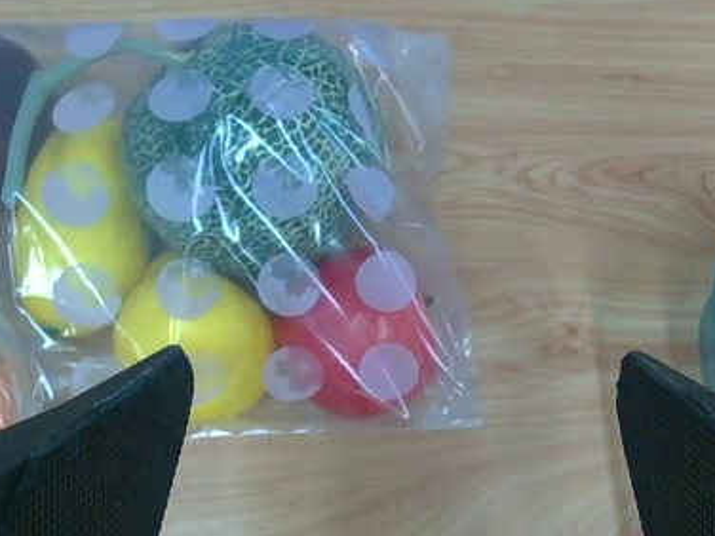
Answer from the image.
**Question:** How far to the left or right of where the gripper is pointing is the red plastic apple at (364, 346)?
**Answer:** 0.018 meters to the left.

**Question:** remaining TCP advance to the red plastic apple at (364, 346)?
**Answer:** Approx. 0.097 meters.

